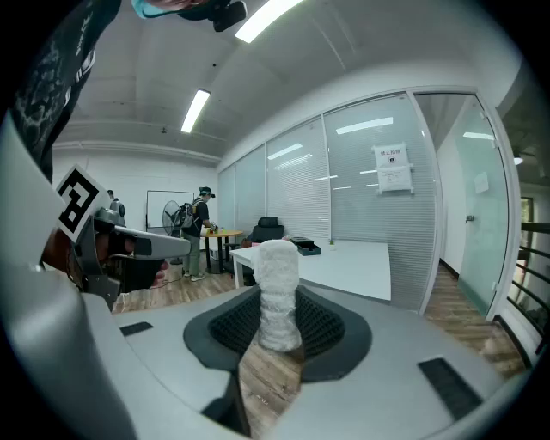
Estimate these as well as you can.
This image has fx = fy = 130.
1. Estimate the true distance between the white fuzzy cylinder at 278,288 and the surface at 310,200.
1652 mm
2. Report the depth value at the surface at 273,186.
2124 mm
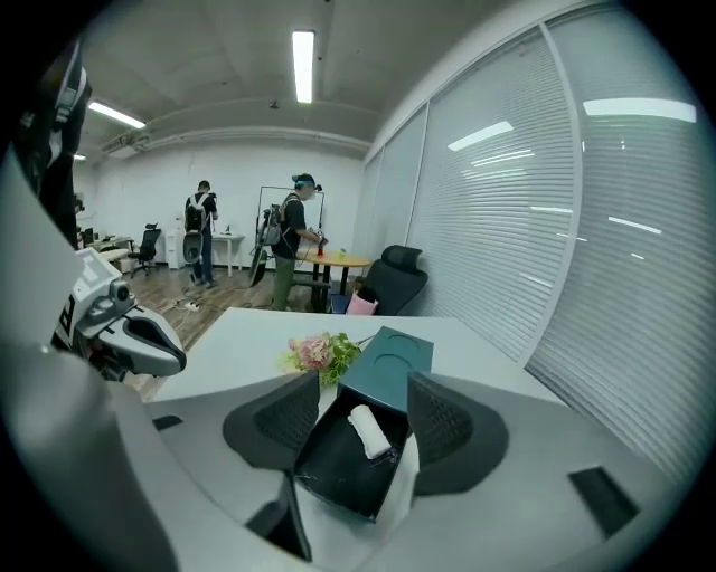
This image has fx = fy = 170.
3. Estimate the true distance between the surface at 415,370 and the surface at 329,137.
3739 mm
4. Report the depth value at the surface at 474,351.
521 mm
